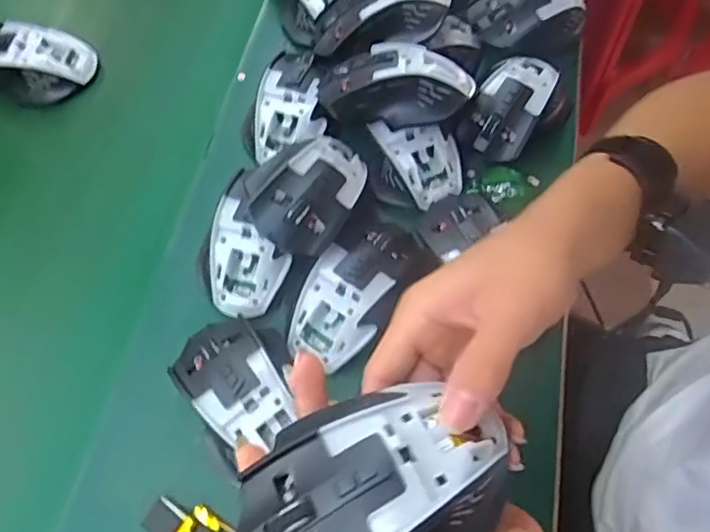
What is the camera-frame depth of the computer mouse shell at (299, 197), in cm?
42.1
